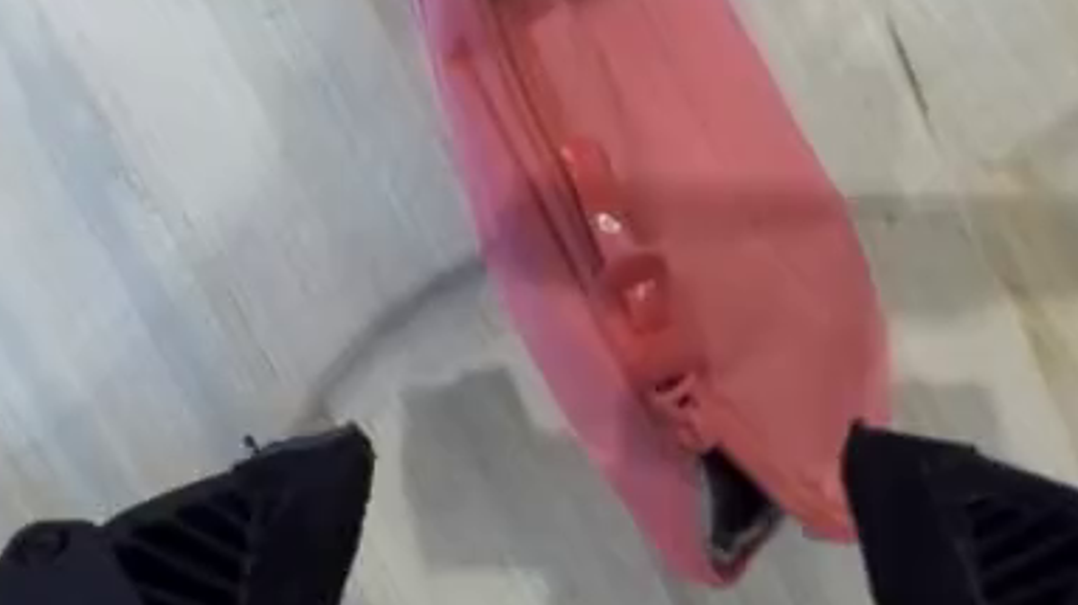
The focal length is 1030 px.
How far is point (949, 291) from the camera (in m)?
0.318
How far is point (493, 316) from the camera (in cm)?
32.7
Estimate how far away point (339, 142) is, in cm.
31.9
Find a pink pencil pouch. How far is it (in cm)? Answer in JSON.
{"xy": [674, 251], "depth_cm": 24.3}
